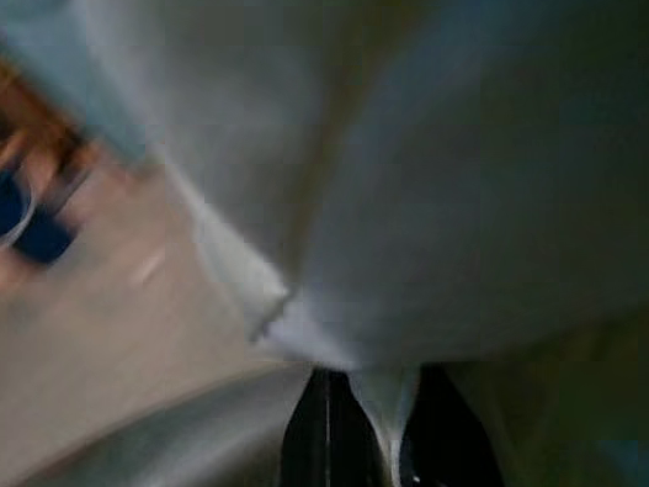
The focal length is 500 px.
In this image, the depth of the point at (335, 460) is roughly 7.0 cm.
The distance separating the point at (382, 403) and the point at (331, 435) is roughly 0.9 cm.
The distance between the lens and the point at (341, 402) is 7.4 cm.
